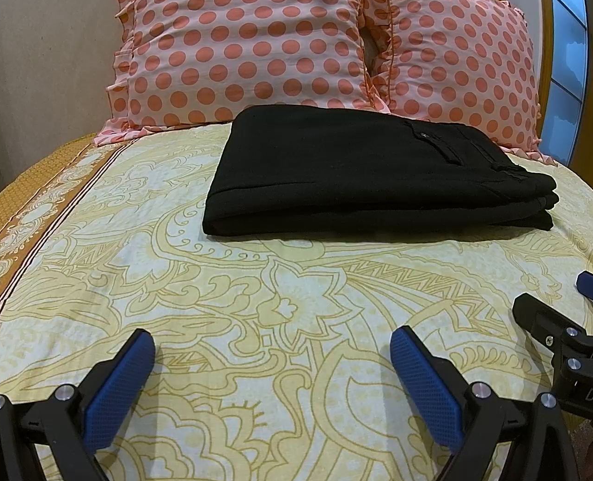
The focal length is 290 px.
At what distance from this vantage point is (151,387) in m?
0.095

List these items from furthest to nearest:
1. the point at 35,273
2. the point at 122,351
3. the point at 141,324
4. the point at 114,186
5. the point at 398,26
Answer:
the point at 398,26, the point at 114,186, the point at 35,273, the point at 141,324, the point at 122,351

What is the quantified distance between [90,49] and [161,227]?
0.620 meters

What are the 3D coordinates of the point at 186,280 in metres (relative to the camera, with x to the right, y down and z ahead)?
(-0.060, 0.022, 0.145)

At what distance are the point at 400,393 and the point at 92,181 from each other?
1.139 feet

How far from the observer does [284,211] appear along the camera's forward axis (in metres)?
0.170

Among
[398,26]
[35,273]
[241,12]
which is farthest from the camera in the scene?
[398,26]

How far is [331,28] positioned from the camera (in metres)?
0.384

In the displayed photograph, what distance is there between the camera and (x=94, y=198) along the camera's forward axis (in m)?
0.227

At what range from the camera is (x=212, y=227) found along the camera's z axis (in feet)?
0.562

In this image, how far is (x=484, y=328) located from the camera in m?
0.119

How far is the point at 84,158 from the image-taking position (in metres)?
0.342

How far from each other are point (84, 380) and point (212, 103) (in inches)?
17.58

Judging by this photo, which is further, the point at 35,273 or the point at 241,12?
the point at 241,12

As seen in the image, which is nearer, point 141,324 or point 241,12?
point 141,324

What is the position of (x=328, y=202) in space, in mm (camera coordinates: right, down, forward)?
(19, -23, 170)

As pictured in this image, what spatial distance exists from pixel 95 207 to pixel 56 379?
0.576 ft

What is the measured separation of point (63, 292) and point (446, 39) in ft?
2.043

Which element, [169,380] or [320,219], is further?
[320,219]

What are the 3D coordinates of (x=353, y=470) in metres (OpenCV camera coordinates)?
(0.022, 0.079, 0.074)

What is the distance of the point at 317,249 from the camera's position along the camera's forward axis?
16.8 cm

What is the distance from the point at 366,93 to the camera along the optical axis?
1.443 ft

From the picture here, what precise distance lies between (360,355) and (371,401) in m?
0.022
